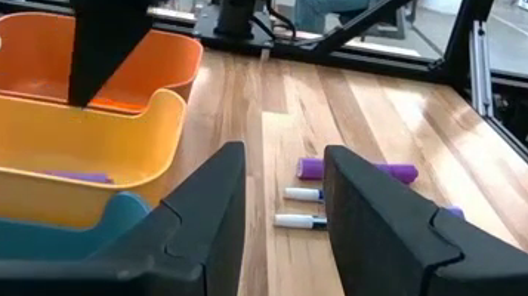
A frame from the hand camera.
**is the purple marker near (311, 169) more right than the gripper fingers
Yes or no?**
Yes

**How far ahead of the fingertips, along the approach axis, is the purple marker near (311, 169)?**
312 millimetres

